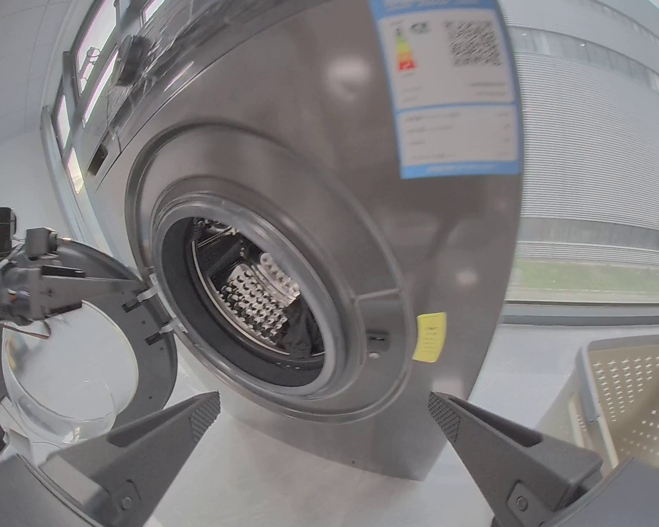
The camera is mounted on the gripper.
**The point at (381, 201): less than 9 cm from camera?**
no

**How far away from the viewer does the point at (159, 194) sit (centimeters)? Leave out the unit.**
22.1

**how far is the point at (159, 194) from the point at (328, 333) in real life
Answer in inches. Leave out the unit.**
10.0

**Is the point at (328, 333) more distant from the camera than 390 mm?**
no

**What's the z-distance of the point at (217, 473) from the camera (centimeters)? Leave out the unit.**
40.2

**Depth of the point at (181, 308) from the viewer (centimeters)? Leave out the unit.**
33.8

